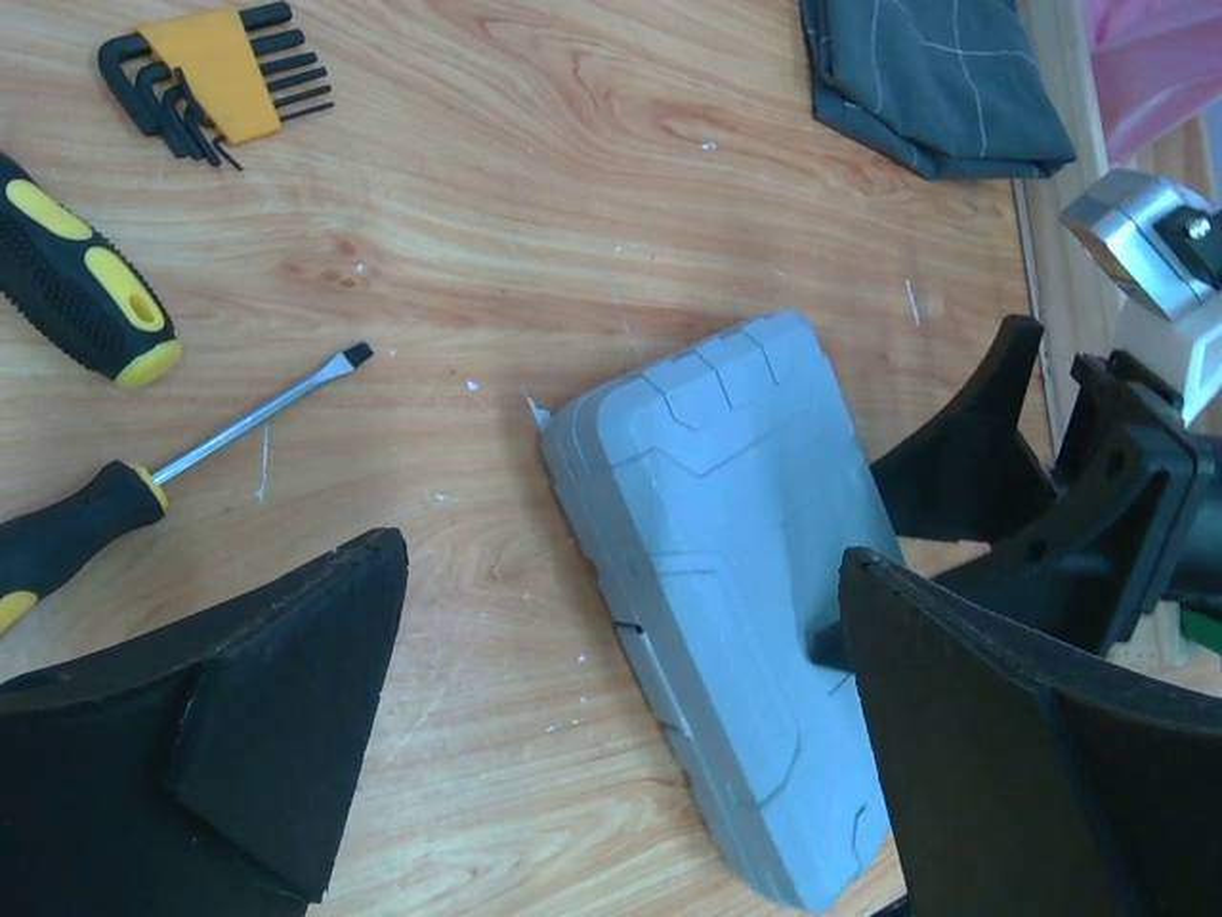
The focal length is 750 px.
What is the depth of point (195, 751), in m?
0.079
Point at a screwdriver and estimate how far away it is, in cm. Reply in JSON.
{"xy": [65, 277], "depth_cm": 17.1}
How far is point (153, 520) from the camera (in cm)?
18.6
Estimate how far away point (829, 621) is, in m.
0.269
